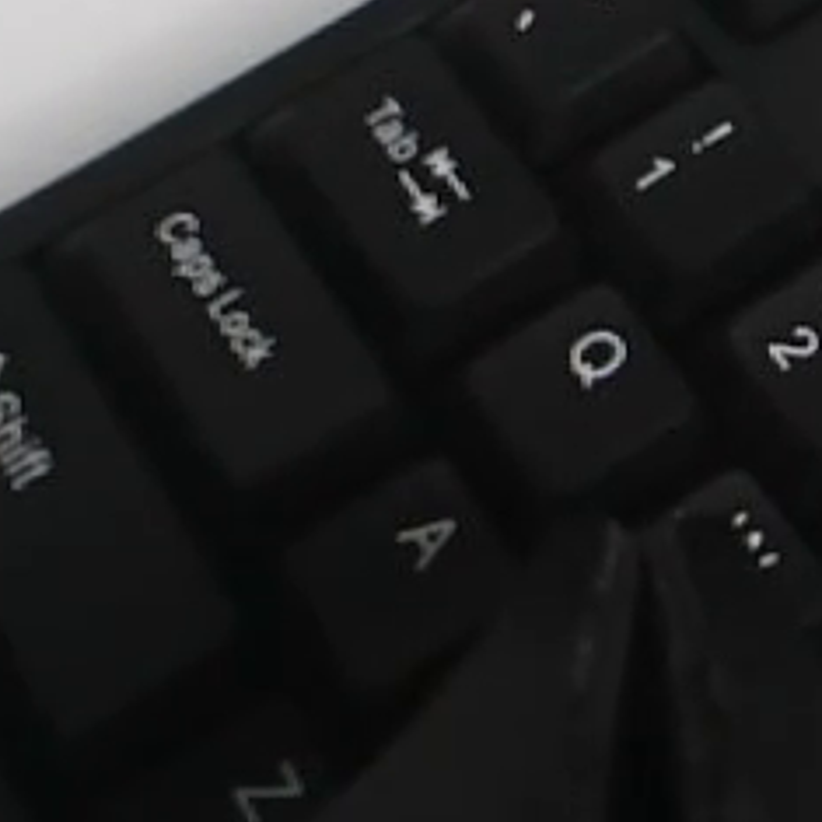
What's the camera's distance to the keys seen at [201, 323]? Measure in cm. 13.7 cm
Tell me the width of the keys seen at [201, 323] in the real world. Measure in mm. 14 mm
